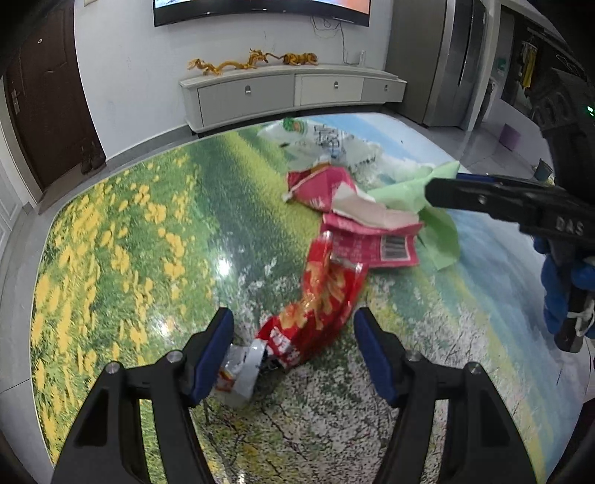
Which is closest to the camera between point 452,299 and point 381,135?
=> Point 452,299.
What depth would a depth sensor at the camera report for point 224,99? Report lengths in mm.
=> 974 mm.
Relative to the camera, is point 236,247 farther off than point 407,103?
=> No.
